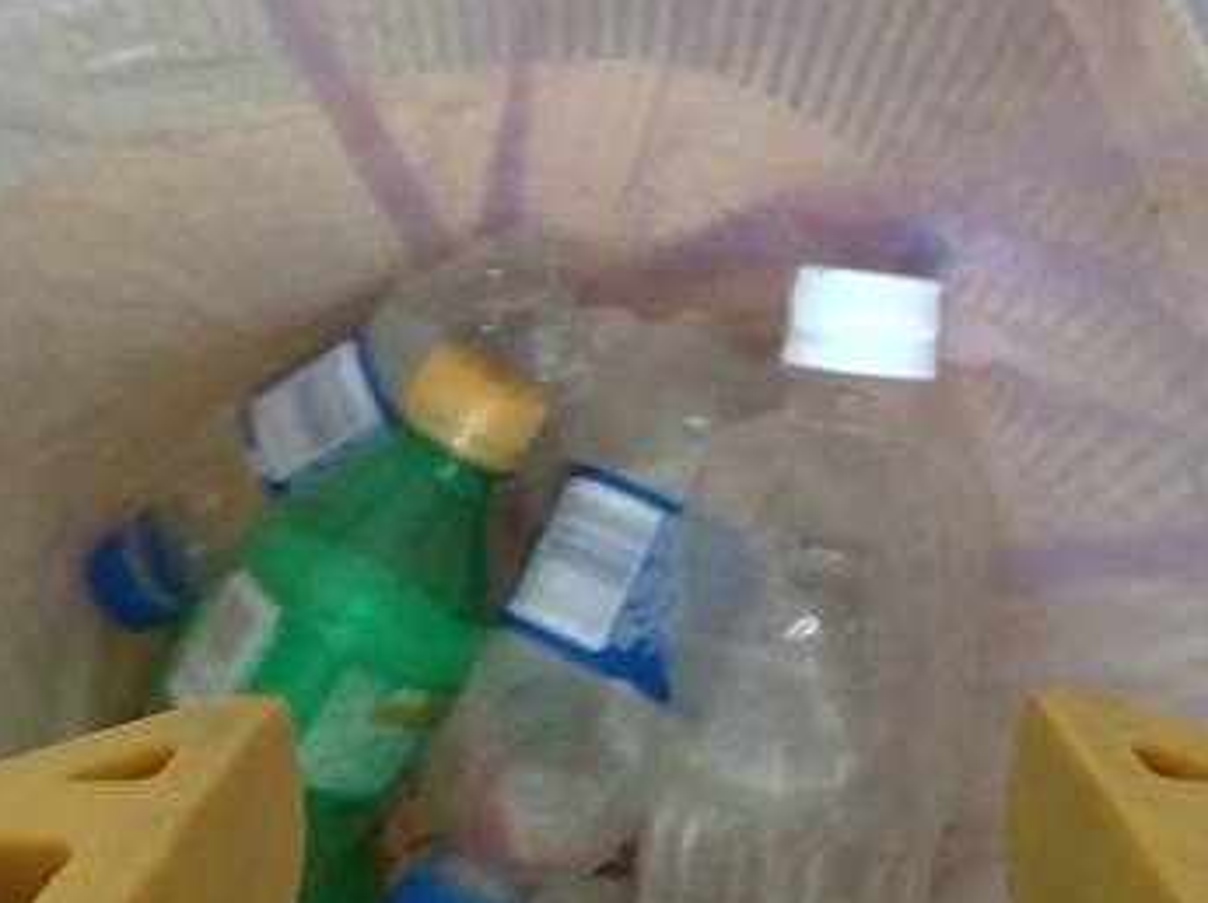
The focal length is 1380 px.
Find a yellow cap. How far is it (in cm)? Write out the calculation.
Position in the image: (470, 407)
Endpoints: (419, 379), (533, 440)
Size in the image = √((533 − 419)² + (440 − 379)²) = 129 px
Physical size ≈ 2.9 cm
Depth = focal length × physical size / size in the image = 1380 × 2.9 / 129 = 31.0 cm
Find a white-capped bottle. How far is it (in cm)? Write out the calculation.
Position in the image: (831, 547)
Endpoints: (672, 672), (960, 711)
Size in the image = √((960 − 672)² + (711 − 672)²) = 291 px
Physical size ≈ 6.1 cm
Depth = focal length × physical size / size in the image = 1380 × 6.1 / 291 = 28.9 cm
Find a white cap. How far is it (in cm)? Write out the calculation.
Position in the image: (870, 323)
Endpoints: (790, 315), (939, 332)
Size in the image = √((939 − 790)² + (332 − 315)²) = 150 px
Physical size ≈ 3.0 cm
Depth = focal length × physical size / size in the image = 1380 × 3.0 / 150 = 27.6 cm
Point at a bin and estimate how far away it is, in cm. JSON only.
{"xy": [19, 61], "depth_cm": 25.4}
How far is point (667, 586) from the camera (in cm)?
30.4
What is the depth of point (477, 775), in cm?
30.6
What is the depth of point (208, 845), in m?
0.077
